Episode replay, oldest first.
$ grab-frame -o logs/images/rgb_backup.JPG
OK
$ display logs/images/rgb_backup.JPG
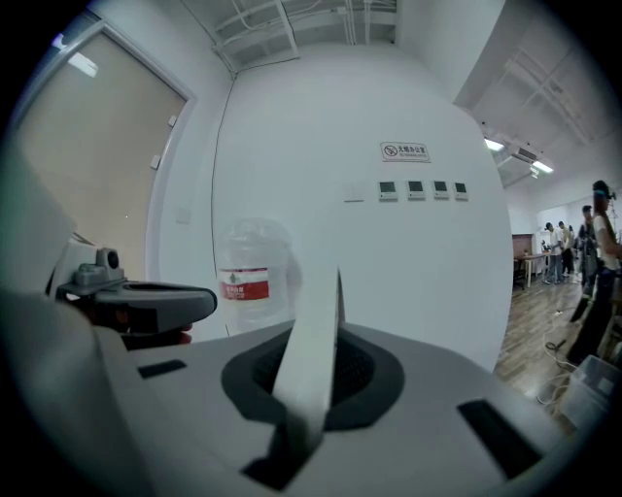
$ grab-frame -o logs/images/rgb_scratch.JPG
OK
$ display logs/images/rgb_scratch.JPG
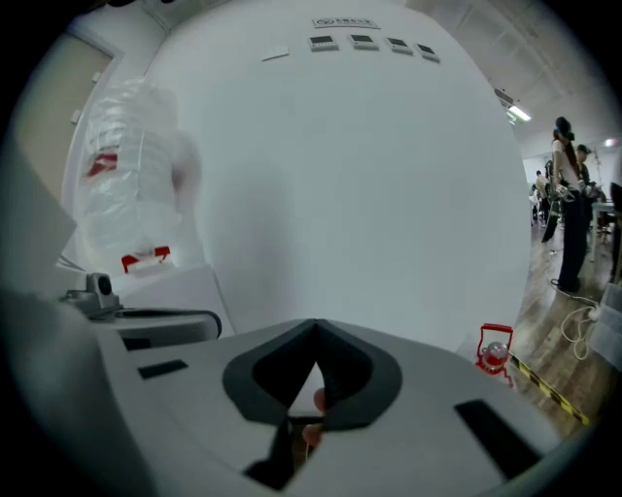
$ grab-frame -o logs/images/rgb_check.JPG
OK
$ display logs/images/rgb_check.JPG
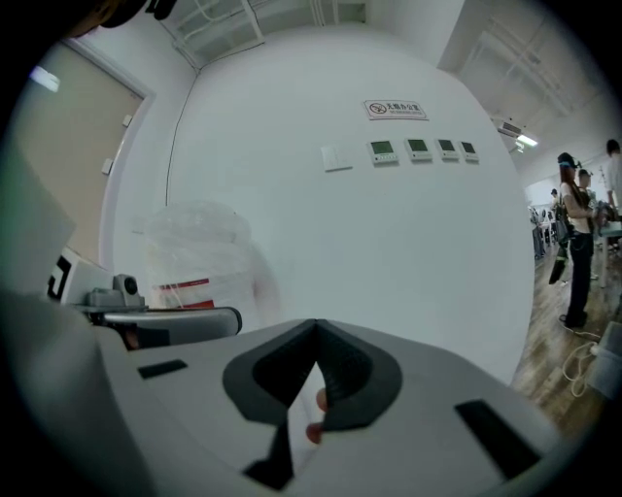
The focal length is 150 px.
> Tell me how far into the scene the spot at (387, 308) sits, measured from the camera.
387 millimetres.
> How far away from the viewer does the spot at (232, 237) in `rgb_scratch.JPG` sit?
326 millimetres.
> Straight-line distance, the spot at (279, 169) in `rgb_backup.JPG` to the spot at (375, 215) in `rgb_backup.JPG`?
525 millimetres.
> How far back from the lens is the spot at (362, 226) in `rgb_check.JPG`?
407 millimetres.
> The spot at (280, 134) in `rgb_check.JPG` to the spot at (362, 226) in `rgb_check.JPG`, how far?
444 millimetres.
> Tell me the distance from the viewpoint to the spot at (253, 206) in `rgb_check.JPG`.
457 millimetres.
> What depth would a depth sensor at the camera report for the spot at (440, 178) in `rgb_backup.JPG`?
531 millimetres.
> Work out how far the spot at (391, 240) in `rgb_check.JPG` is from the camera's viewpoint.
394 millimetres.
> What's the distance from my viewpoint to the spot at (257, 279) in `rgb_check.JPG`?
444 millimetres.
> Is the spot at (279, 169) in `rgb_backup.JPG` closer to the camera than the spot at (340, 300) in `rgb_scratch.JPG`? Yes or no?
No.
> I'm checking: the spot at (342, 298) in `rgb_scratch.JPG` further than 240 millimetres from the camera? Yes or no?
Yes.
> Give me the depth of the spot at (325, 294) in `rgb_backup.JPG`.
100 millimetres.
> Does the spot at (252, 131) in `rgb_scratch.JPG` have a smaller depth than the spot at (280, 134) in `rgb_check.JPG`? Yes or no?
Yes.
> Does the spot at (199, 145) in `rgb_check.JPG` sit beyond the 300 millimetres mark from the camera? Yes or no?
Yes.
